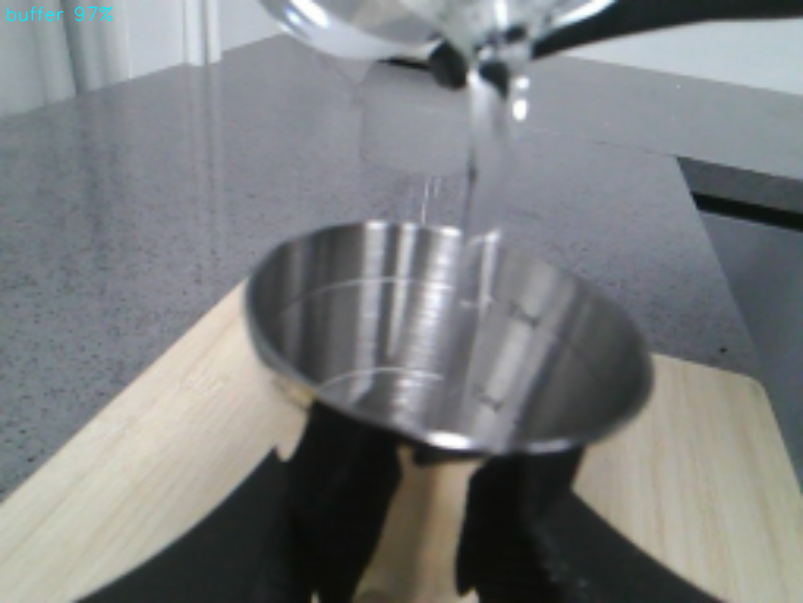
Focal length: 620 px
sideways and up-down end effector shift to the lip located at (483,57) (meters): 0.01 right, 0.07 up
